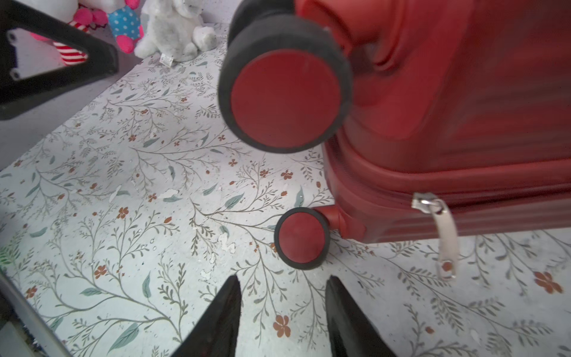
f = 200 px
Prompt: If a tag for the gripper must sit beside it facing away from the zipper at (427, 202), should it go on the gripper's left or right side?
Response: left

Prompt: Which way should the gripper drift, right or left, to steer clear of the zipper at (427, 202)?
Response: left

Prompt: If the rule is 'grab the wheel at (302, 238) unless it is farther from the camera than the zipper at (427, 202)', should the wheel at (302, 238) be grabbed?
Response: no

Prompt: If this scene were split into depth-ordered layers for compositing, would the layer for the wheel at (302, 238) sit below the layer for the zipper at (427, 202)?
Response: yes

